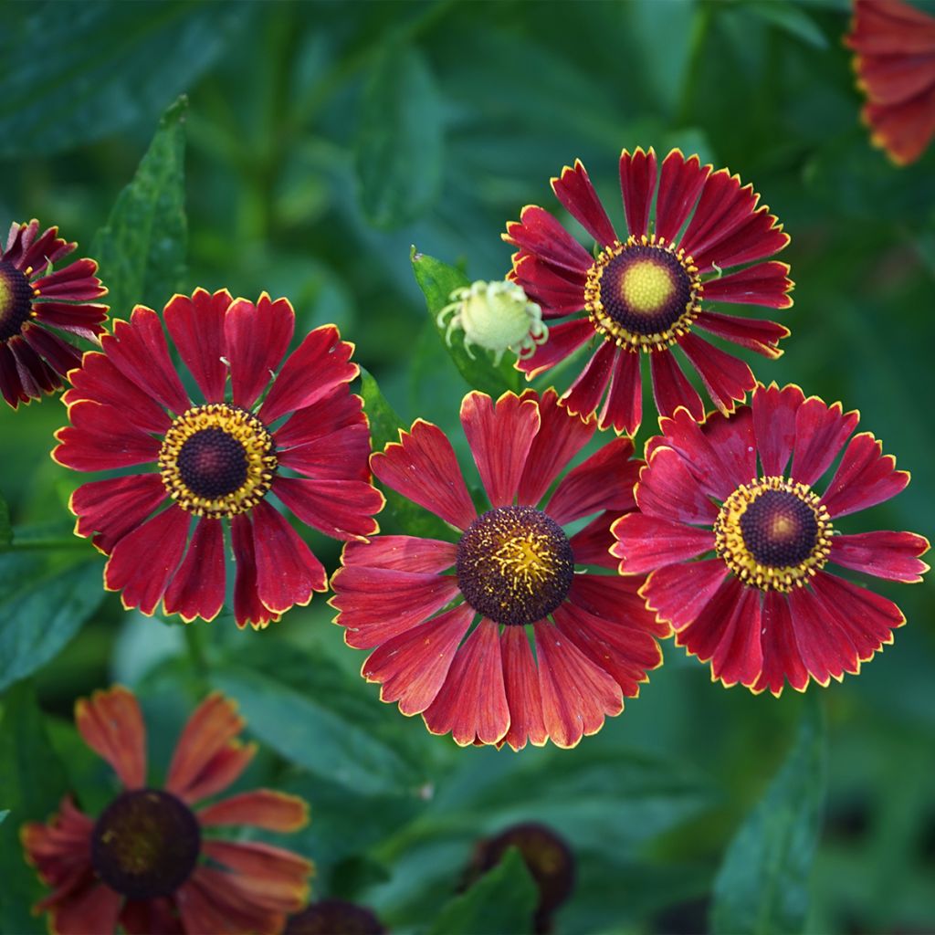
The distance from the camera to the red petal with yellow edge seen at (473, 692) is 0.31 m.
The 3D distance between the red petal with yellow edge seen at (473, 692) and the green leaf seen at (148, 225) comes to 0.10 m.
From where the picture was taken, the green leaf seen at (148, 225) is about 0.35 m away.
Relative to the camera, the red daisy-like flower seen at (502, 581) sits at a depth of 0.31 m.
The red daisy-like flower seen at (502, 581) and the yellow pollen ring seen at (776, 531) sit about 0.04 m from each other.
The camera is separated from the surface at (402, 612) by 0.32 m.
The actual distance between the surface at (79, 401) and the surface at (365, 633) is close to 0.06 m.
